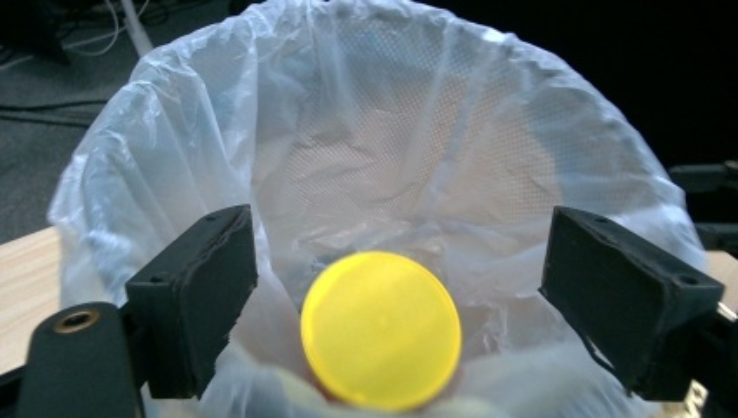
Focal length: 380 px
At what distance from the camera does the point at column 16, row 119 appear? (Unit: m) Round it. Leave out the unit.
1.35
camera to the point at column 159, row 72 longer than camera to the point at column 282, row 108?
No.
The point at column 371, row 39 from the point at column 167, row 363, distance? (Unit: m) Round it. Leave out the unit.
0.21
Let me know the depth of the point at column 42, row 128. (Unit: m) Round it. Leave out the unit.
1.35
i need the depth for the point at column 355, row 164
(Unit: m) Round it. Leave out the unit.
0.28
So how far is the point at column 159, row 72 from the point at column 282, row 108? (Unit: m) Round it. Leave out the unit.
0.08
